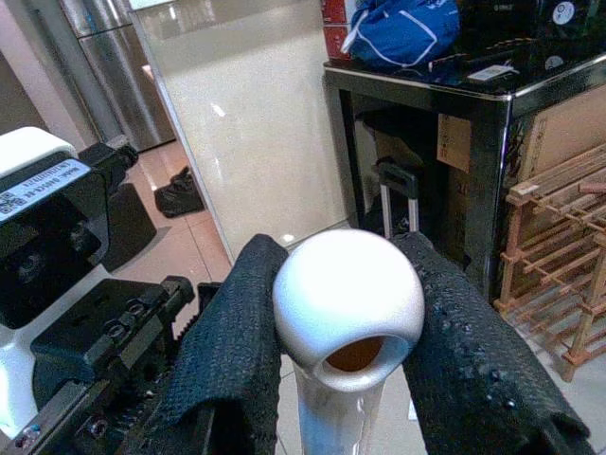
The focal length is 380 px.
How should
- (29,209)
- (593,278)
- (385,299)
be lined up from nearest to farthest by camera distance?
(385,299) < (29,209) < (593,278)

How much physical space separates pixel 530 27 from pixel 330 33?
588 millimetres

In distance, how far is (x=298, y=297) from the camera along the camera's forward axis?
0.07 metres

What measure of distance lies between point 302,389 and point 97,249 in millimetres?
101

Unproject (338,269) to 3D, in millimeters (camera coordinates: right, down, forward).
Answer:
(7, 9, 73)

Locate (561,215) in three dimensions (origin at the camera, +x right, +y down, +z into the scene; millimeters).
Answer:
(544, -18, 805)

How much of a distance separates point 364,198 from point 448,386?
150.7 cm

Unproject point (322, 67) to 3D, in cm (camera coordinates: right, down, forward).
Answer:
(6.8, -55.4, 135.5)

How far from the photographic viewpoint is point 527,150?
895 mm

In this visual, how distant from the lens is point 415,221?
1.11 metres

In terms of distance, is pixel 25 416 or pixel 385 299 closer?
pixel 385 299

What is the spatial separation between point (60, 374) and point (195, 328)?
0.09m

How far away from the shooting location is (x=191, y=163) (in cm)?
132.8

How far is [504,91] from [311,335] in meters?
0.89

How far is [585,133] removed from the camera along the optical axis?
3.149 ft

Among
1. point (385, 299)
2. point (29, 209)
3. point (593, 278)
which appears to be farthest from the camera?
point (593, 278)

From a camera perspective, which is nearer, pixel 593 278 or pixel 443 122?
pixel 593 278

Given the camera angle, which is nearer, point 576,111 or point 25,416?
point 25,416

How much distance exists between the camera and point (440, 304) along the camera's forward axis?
7.1 centimetres

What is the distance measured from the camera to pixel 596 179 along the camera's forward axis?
858 millimetres

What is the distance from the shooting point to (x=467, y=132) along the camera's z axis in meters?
0.99

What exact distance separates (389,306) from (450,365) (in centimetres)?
1.3

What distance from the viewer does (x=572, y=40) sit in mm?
934
